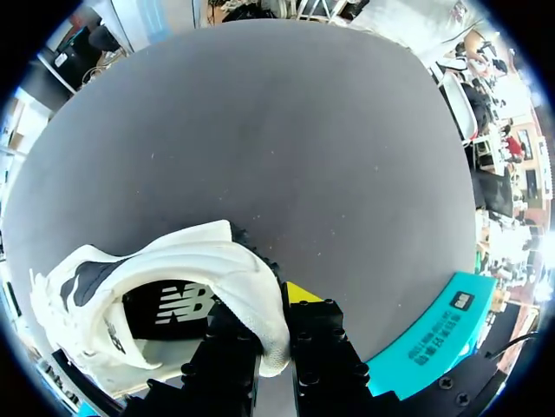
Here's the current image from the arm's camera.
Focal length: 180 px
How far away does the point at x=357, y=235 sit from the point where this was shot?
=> About 208 mm from the camera.
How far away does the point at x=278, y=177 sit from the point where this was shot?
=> About 189 mm from the camera.
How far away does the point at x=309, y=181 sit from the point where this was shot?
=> About 196 mm from the camera.
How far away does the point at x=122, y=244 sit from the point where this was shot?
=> About 151 mm from the camera.
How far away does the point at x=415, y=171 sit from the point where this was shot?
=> About 239 mm from the camera.
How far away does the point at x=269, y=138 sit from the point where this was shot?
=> About 188 mm from the camera.
